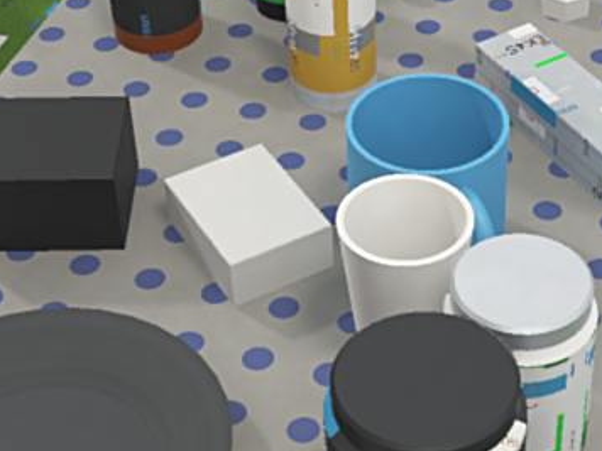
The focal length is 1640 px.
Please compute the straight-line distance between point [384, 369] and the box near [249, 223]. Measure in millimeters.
The distance is about 232 millimetres.
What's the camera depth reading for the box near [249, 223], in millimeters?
It's roughly 925 millimetres from the lens.
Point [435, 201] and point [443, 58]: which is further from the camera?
Point [443, 58].
